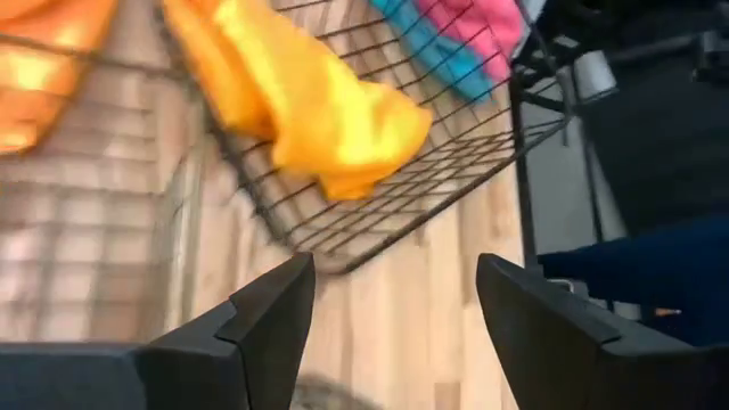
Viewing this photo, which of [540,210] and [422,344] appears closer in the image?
[422,344]

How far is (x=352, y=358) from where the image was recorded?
1.029 feet

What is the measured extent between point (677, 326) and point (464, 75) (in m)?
0.796

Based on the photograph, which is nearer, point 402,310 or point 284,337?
point 284,337

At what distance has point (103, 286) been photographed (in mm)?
247

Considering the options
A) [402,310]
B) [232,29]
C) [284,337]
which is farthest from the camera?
[402,310]

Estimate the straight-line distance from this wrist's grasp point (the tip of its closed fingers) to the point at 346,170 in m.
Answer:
0.181

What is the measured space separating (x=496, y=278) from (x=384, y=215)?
26.1 centimetres

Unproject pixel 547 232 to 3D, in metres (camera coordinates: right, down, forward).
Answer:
(0.771, 0.106, 1.570)

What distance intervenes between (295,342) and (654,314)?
3.395 feet

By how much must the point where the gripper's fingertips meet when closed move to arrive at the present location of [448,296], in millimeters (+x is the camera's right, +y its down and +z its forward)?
(71, 69, 257)

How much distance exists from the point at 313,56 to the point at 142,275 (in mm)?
200

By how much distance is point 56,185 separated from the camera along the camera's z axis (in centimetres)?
24.7

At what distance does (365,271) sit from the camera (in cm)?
33.4

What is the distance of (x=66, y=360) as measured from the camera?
0.034 metres

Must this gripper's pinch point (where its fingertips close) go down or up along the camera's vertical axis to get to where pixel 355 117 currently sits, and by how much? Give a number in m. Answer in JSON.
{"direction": "up", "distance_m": 0.089}

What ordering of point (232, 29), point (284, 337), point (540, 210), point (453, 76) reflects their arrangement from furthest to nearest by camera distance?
point (540, 210) > point (453, 76) > point (232, 29) > point (284, 337)

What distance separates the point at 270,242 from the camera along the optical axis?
304 mm

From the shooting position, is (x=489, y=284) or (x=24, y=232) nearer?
(x=489, y=284)

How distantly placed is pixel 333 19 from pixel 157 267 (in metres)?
0.284

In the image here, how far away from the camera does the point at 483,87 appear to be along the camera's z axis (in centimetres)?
40.6

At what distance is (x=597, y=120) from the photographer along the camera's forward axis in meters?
1.827

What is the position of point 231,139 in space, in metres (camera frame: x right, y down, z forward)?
(-0.111, -0.056, 0.303)

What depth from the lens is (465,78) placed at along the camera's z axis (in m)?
0.403

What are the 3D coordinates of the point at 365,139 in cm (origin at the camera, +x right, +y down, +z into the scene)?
(-0.1, -5.3, 28.5)

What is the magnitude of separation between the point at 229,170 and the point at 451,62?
0.259 m

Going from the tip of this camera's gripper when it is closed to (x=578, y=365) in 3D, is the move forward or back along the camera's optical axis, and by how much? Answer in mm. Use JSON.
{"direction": "back", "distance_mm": 46}
